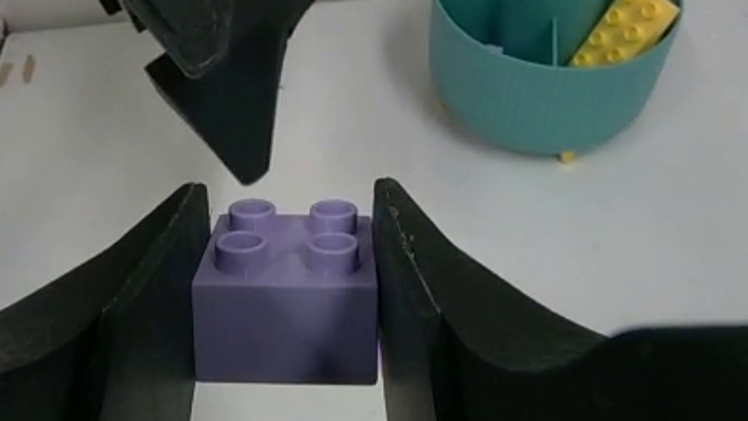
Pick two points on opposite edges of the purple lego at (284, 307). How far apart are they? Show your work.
Physical size ≈ 3.0 cm
Endpoints: (284, 215), (284, 382)
Size in pixels = 382 − 215 = 167 px
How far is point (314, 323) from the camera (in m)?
0.121
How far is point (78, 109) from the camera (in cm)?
54.2
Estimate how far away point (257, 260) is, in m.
0.125
